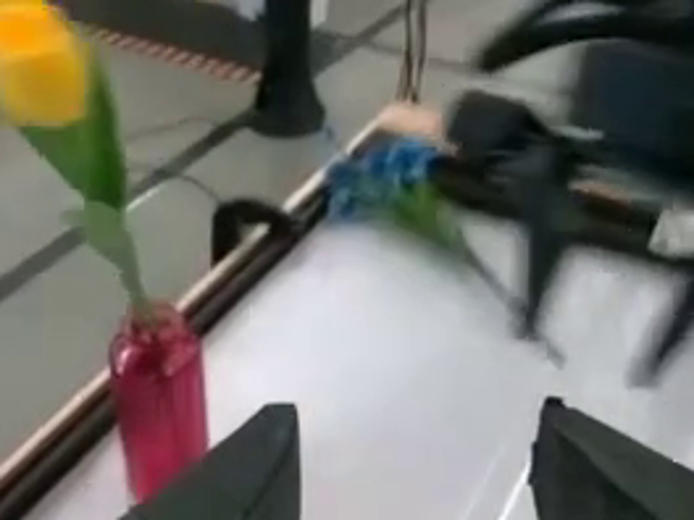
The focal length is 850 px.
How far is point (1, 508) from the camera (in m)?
0.514
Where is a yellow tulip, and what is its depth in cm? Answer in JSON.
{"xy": [30, 48], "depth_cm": 28.8}
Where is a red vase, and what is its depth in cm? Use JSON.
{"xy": [159, 390], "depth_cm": 47.2}
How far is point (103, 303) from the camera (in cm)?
201.3
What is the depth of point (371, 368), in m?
0.638
